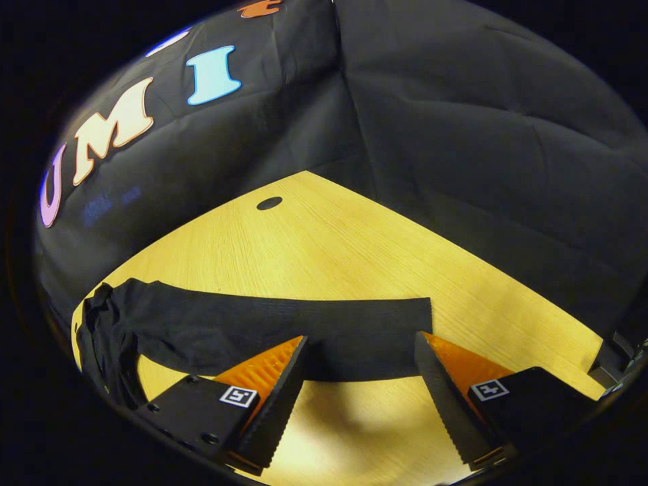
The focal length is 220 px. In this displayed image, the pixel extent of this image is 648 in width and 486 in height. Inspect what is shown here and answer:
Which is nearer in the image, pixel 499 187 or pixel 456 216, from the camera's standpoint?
pixel 499 187

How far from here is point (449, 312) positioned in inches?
5.70

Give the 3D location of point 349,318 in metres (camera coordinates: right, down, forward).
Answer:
(0.019, 0.068, 0.168)

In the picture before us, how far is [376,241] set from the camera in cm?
24.3

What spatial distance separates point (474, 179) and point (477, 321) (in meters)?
0.536

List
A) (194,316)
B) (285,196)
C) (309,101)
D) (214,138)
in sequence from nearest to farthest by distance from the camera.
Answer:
(194,316), (285,196), (214,138), (309,101)

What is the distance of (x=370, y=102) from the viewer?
614mm

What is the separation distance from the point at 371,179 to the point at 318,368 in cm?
85.2

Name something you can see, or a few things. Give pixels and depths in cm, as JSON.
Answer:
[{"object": "yellow wooden table", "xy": [345, 250], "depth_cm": 24.4}]

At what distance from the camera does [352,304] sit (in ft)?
0.589

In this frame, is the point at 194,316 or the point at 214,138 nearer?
the point at 194,316

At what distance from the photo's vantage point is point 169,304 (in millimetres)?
230

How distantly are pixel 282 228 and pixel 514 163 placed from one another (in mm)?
550

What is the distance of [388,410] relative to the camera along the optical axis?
9.7 cm

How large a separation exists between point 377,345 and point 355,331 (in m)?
0.022

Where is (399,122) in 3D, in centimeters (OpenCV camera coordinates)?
(21.8, -44.1, 58.2)

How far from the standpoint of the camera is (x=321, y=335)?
160mm

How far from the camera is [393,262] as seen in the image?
8.26 inches
